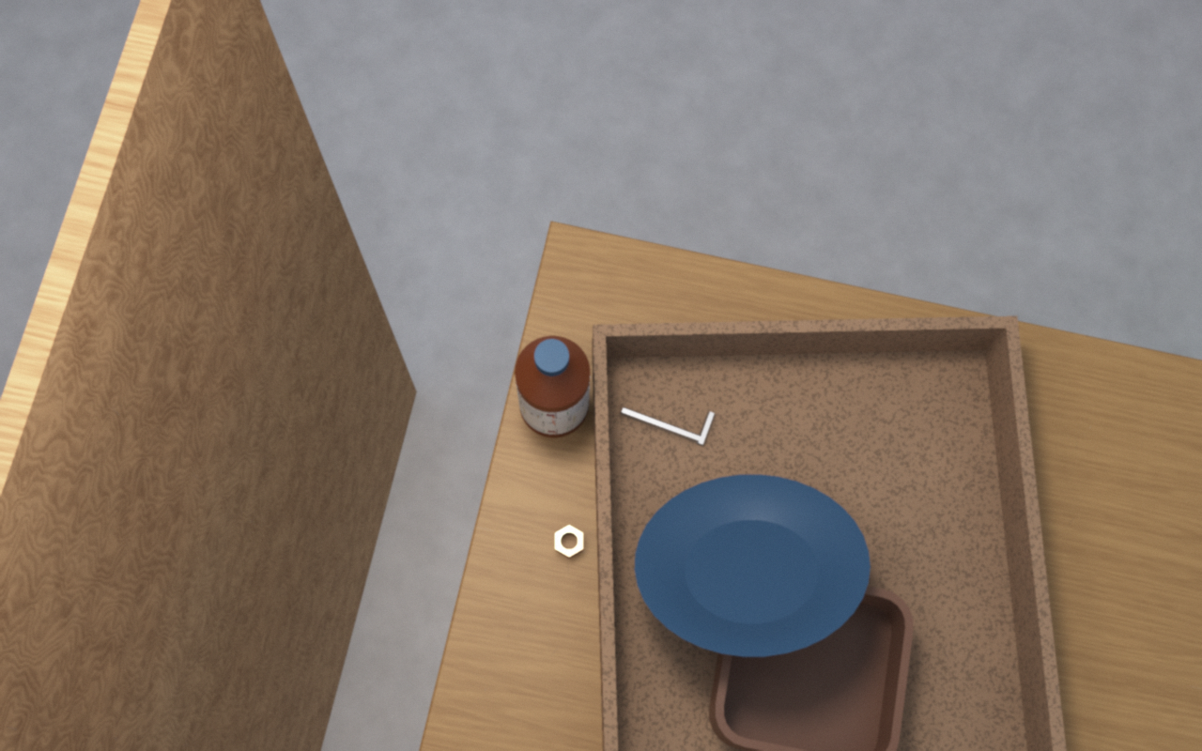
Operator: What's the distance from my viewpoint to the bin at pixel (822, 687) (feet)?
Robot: 4.3 feet
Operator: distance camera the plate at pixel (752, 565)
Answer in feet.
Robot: 4.2 feet
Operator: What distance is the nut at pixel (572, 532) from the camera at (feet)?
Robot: 4.4 feet
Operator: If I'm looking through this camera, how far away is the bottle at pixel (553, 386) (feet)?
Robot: 4.1 feet
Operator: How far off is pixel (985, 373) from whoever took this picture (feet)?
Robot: 4.6 feet
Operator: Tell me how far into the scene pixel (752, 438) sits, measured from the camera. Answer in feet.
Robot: 4.5 feet
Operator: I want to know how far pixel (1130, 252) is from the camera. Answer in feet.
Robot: 7.9 feet
